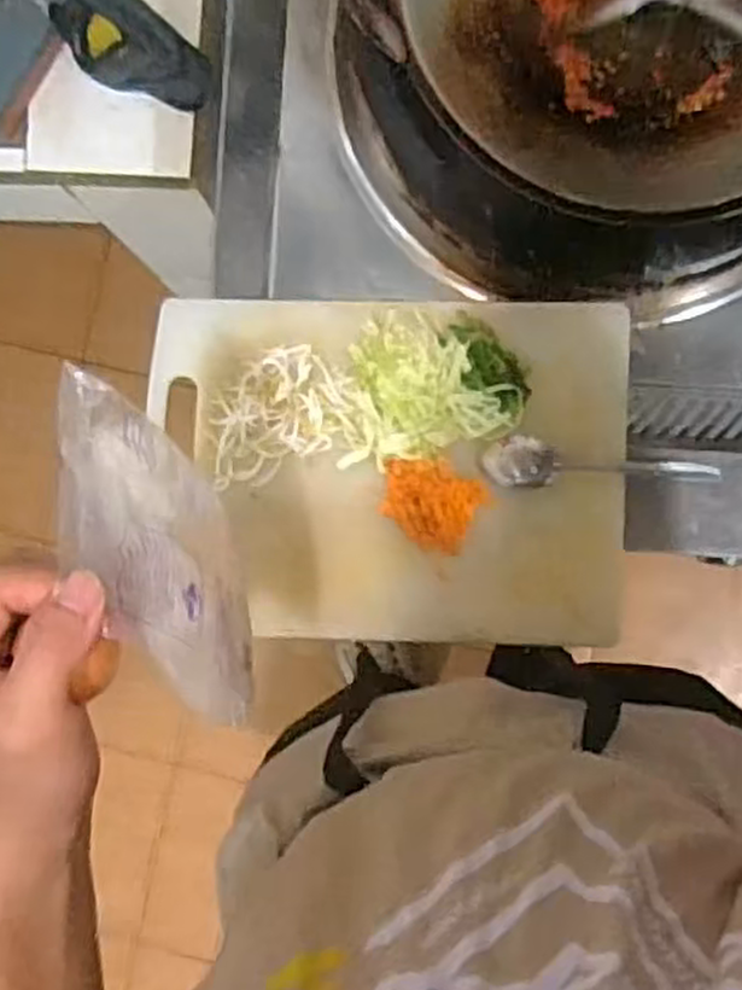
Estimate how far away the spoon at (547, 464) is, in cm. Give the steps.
Edges: (481, 467), (719, 467)
Real span parallel to the image plane ≈ 16.9 cm
Span in the image = 719 - 481 = 238 px
Focal length ≈ 910 px
Depth = focal length × real span / span in the image = 910 × 16.9 / 238 = 64.6 cm
